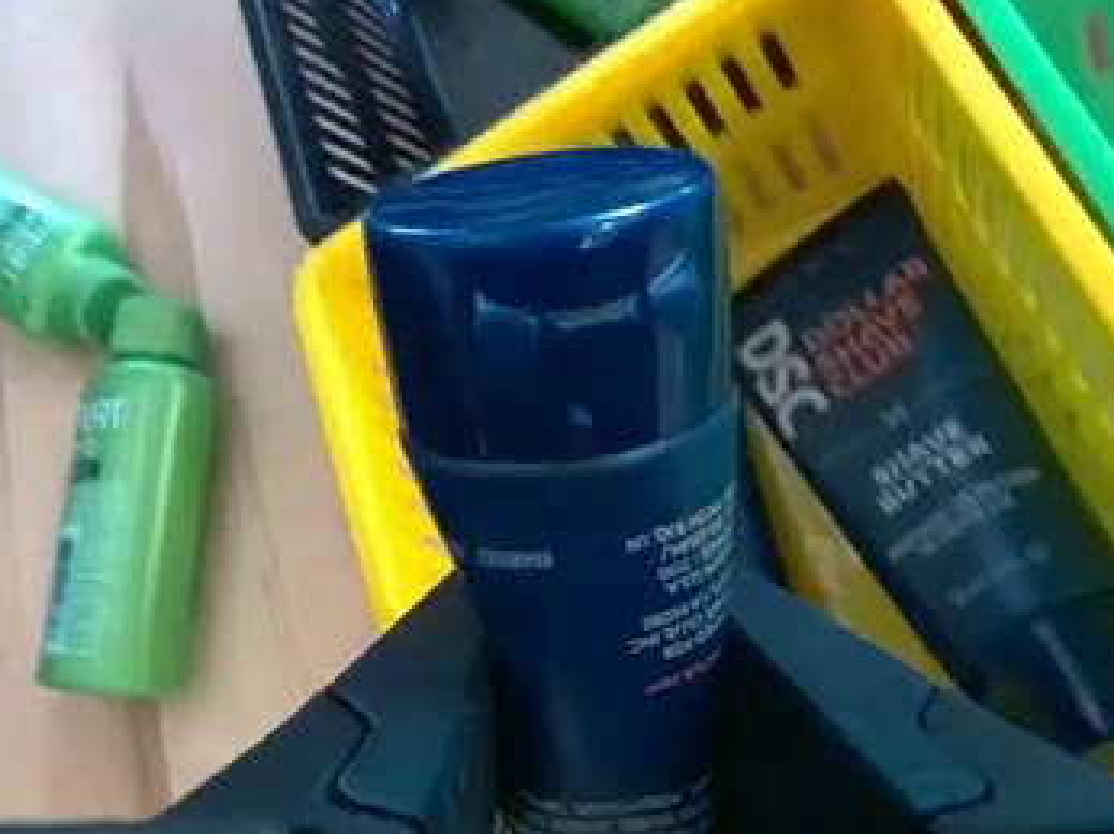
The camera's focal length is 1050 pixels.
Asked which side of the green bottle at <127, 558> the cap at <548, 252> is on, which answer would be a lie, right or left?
left
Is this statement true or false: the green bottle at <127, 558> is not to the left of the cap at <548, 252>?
false
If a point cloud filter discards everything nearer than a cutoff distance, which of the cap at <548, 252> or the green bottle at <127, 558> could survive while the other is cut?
the green bottle
